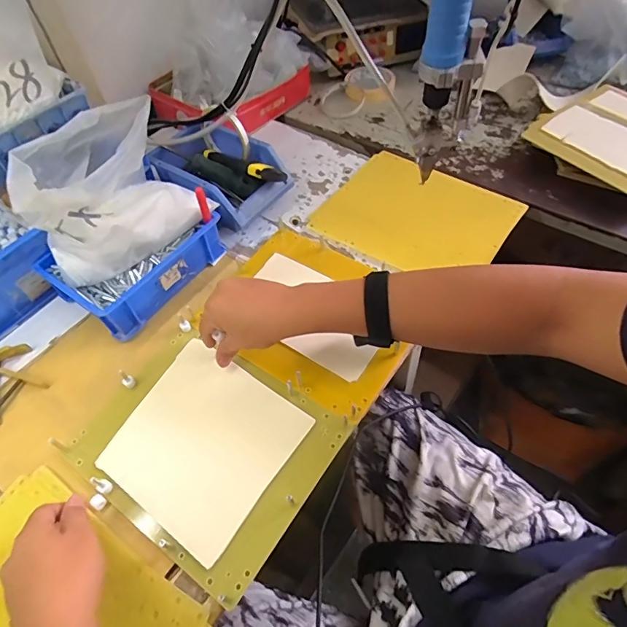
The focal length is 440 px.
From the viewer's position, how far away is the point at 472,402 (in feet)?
3.744

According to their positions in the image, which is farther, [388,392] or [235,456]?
[388,392]

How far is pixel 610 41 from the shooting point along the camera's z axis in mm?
762

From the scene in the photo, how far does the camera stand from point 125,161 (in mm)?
525

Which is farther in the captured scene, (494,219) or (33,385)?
(494,219)

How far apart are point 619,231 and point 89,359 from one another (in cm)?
70.8

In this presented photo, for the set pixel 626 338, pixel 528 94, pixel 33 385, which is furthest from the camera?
pixel 528 94

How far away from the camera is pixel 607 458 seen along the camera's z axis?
1.035 metres

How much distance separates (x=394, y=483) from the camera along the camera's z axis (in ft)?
1.870

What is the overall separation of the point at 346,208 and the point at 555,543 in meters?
0.480

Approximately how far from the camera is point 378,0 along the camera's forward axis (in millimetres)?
788

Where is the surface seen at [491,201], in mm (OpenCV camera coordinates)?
(257, -161, 637)

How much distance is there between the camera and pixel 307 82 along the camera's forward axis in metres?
0.827

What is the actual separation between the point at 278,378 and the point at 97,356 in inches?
8.89

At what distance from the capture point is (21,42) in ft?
1.726

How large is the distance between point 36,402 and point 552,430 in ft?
3.527

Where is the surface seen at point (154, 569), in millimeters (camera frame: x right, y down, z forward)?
(-140, 225, 389)

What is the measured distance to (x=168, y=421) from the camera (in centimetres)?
47.9

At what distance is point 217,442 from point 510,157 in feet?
2.027

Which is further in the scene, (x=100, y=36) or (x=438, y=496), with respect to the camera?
(x=100, y=36)

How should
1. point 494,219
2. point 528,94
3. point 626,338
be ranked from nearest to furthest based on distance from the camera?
point 626,338 < point 494,219 < point 528,94

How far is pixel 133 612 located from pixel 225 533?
0.093m

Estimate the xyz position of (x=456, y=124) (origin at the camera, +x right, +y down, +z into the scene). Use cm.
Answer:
(15.6, -20.7, 48.2)
